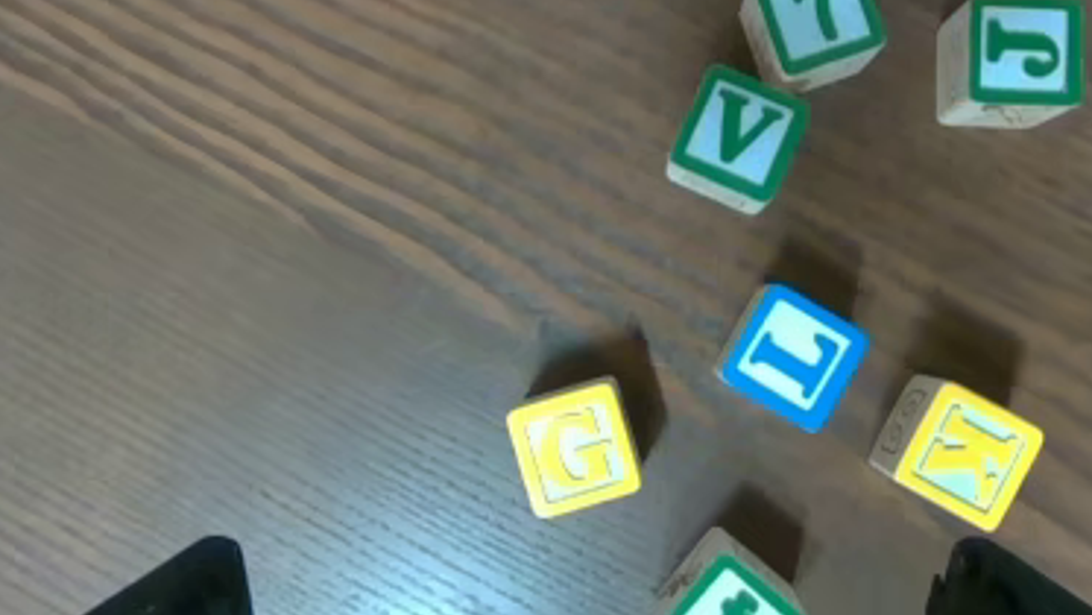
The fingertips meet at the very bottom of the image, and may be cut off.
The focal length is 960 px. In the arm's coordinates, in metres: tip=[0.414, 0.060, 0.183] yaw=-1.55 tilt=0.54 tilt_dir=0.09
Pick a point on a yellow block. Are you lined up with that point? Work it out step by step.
Yellow block: pixel (572, 443)
Spot straight below the gripper: (600, 436)
Gap right in the image ≈ -0.007 m
Gap up in the image ≈ -0.003 m
Image right, in the arm's axes = (cos(yaw), sin(yaw)) = (cos(-1.55), sin(-1.55)) = (0.021, -1.000)
Image up, in the arm's axes = (-sin(yaw), cos(yaw)) = (1.000, 0.021)
Move = gap right * image right + gap up * image up = -0.007 * (0.021, -1.000) + (-0.003) * (1.000, 0.021) = (-0.003, 0.007) m
Target = tip + move = (0.414, 0.060) + (-0.003, 0.007) = (0.411, 0.067) m
Length of the move = sqrt((-0.003)^2 + 0.007^2) = 0.008 m
Lined up (within 0.02 m)? 0.008 < 0.02, so yes
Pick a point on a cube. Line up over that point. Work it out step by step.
Cube: pixel (806, 10)
Spot straight below the gripper: (600, 436)
Gap right in the image ≈ 0.054 m
Gap up in the image ≈ 0.115 m
Image right, in the arm's axes = (cos(yaw), sin(yaw)) = (cos(-1.55), sin(-1.55)) = (0.021, -1.000)
Image up, in the arm's axes = (-sin(yaw), cos(yaw)) = (1.000, 0.021)
Move = gap right * image right + gap up * image up = 0.054 * (0.021, -1.000) + 0.115 * (1.000, 0.021) = (0.116, -0.052) m
Target = tip + move = (0.414, 0.060) + (0.116, -0.052) = (0.530, 0.008) m
Length of the move = sqrt(0.116^2 + (-0.052)^2) = 0.127 m
Already lined up (within 0.02 m)? 0.127 >= 0.02, so no
